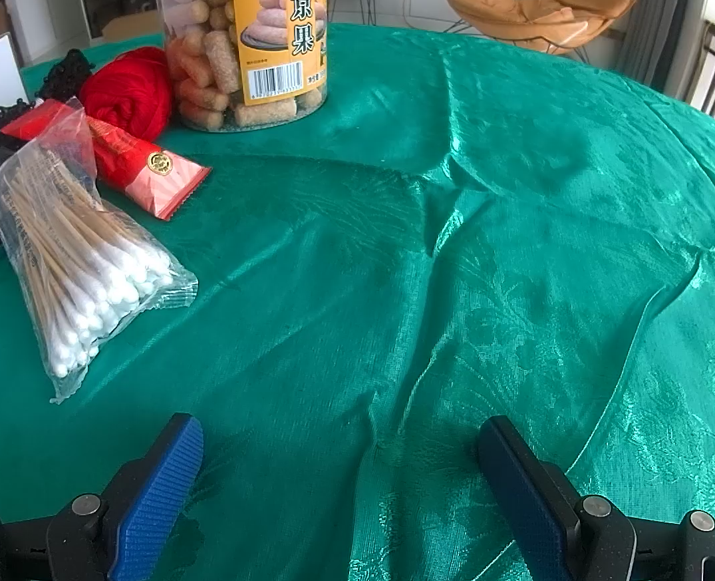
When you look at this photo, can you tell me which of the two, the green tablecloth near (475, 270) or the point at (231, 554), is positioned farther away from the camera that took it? green tablecloth near (475, 270)
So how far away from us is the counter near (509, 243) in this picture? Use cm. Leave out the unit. 17
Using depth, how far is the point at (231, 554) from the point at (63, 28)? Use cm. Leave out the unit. 440
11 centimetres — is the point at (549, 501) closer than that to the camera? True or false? true
